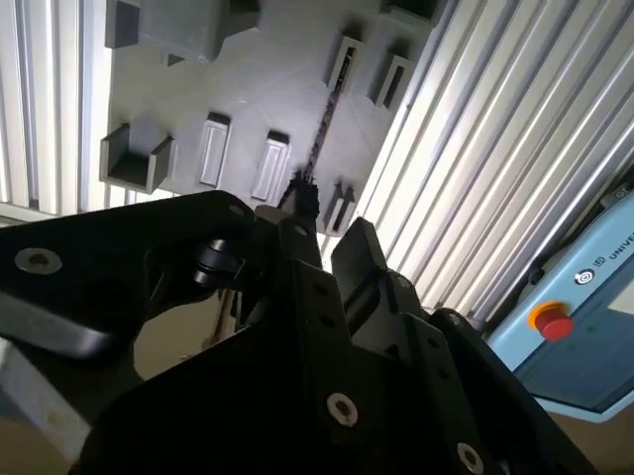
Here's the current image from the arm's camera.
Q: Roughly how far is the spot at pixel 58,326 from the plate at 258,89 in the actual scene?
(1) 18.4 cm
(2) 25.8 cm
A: 2
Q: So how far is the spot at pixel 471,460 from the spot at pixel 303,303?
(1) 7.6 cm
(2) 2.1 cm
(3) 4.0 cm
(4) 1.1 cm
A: 3
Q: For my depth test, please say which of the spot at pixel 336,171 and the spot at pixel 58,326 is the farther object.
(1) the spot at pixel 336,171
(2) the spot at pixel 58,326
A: 1
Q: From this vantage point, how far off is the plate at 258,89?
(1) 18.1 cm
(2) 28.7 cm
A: 2
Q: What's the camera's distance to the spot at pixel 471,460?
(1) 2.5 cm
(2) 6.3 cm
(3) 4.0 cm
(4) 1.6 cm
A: 2
